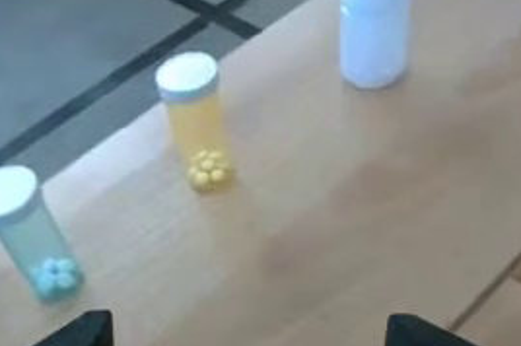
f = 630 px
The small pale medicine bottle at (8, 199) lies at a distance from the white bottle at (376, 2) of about 191 mm.
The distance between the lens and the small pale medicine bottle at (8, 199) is 234 mm.
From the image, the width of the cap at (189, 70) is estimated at 26 mm.
